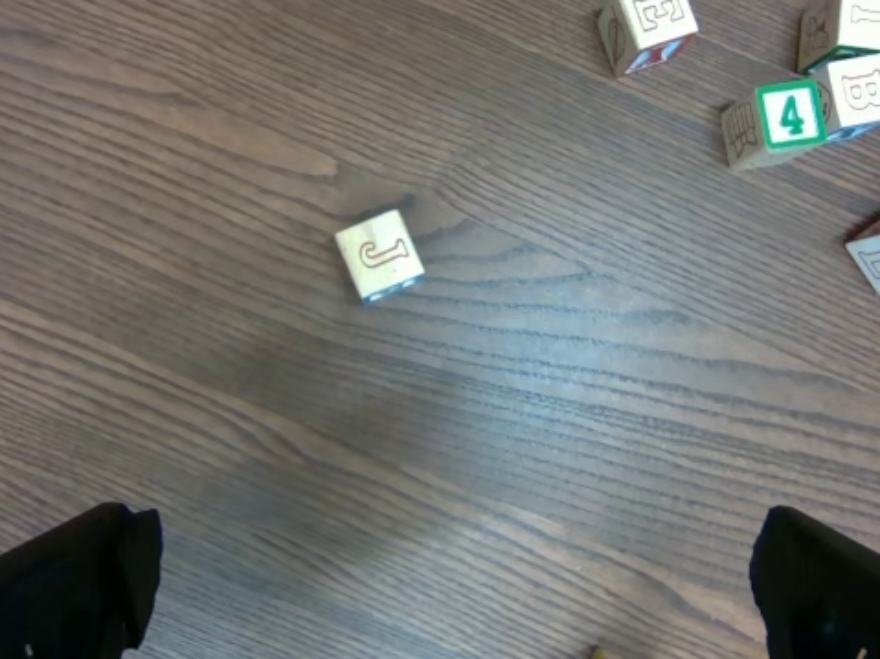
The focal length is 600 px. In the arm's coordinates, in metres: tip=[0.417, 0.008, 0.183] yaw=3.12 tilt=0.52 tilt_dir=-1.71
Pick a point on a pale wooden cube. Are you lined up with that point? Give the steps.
Pale wooden cube: pixel (377, 246)
Going straight down, the gripper lands at: (403, 425)
Offset right in the image ≈ -0.013 m
Offset up in the image ≈ 0.080 m
Image right, in the arm's axes = (cos(yaw), sin(yaw)) = (cos(3.12), sin(3.12)) = (-1.000, 0.022)
Image up, in the arm's axes = (-sin(yaw), cos(yaw)) = (-0.022, -1.000)
Move = offset right * image right + offset up * image up = -0.013 * (-1.000, 0.022) + 0.080 * (-0.022, -1.000) = (0.011, -0.080) m
New position = tip + move = (0.417, 0.008) + (0.011, -0.080) = (0.428, -0.072) m
Distance to move = sqrt(0.011^2 + (-0.080)^2) = 0.081 m
Lined up (within 0.02 m)? 0.081 >= 0.02, so no
